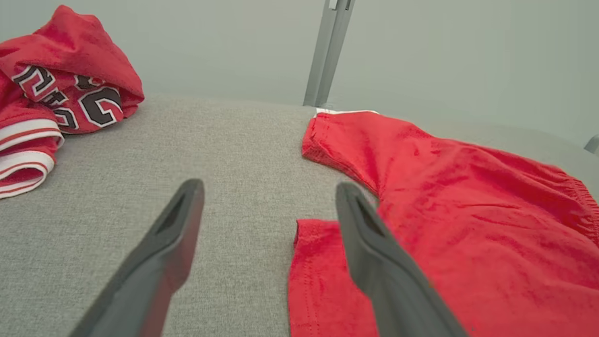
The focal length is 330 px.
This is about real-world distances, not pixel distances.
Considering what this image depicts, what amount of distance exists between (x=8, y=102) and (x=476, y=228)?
405 mm

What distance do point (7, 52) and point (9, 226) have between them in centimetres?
14.6

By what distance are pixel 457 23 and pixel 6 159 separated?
34.12 inches

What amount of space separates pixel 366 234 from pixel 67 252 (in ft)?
0.669

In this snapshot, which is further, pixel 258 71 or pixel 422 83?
pixel 422 83

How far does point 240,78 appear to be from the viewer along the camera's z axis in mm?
730

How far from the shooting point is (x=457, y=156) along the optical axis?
350 millimetres

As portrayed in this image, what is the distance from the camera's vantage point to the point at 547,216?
0.326 metres

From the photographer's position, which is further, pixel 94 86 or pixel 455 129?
pixel 455 129

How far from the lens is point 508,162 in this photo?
380 millimetres

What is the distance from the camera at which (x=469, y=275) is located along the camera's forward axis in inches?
10.13

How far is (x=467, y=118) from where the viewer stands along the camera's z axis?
3.095 ft

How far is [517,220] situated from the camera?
30.4cm

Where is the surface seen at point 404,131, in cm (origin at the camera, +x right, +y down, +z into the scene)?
(11.9, -4.2, 39.8)

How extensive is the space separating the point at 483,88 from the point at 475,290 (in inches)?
31.14

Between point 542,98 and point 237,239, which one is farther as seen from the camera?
point 542,98

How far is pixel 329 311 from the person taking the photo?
0.672 feet

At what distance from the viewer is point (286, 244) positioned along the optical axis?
0.794 ft

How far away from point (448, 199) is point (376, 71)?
1.830 feet

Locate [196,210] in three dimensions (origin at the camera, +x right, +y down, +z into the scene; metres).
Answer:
(-0.029, 0.012, 0.090)

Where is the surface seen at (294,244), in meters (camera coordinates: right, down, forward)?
(-0.004, 0.053, 0.229)

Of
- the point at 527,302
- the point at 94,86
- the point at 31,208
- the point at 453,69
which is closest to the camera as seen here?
the point at 31,208

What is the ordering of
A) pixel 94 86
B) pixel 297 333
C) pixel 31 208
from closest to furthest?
pixel 297 333
pixel 31 208
pixel 94 86
